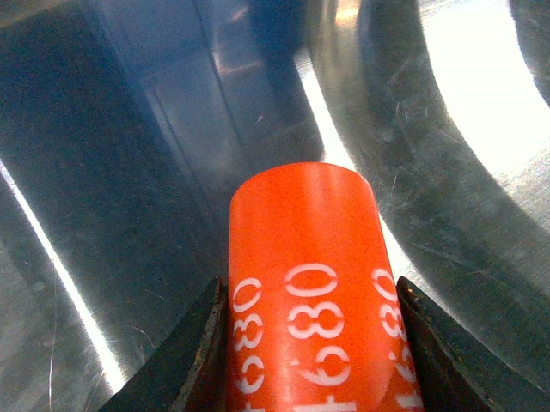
The estimated distance from the surface at [476, 216] to the surface at [106, 294] is 189 mm.
The surface at [476, 216] is at a depth of 181 mm.
The surface at [106, 294] has a depth from the camera of 161 mm.
The segment joining the surface at [401, 335] and the surface at [436, 159] has a length of 157 mm.
For the surface at [428, 245] versus the surface at [436, 159], closer to the camera is the surface at [428, 245].
The 3D distance between the surface at [428, 245] and the surface at [395, 142] comes to 76 mm.
Of the surface at [401, 335] and the surface at [395, 142], the one in front from the camera's view is the surface at [401, 335].
